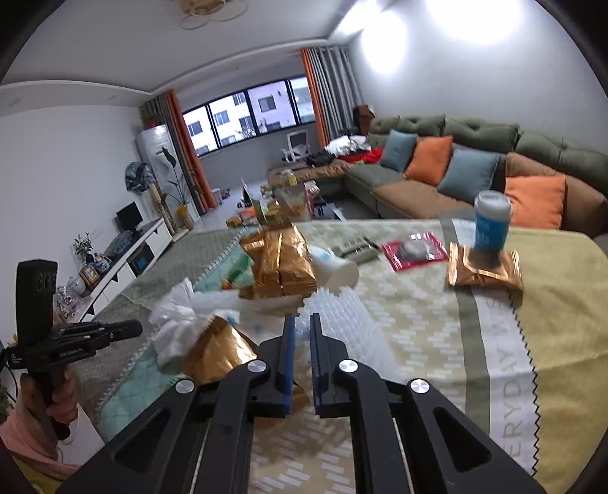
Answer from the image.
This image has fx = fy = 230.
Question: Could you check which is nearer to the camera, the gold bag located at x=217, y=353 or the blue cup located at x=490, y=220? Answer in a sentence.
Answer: It looks like the gold bag is nearer.

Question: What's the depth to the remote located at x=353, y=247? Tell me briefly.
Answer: Depth: 314 mm.

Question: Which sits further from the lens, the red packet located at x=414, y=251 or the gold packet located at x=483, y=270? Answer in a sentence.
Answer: The red packet, it's more distant.

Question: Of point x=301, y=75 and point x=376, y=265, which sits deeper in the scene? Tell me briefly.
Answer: Point x=301, y=75, I'd say.

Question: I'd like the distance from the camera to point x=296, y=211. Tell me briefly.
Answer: Maybe 1206 mm.

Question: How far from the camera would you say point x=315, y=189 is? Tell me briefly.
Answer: Looks like 1442 mm.

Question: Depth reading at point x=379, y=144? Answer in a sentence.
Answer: The camera is 2270 mm from point x=379, y=144.

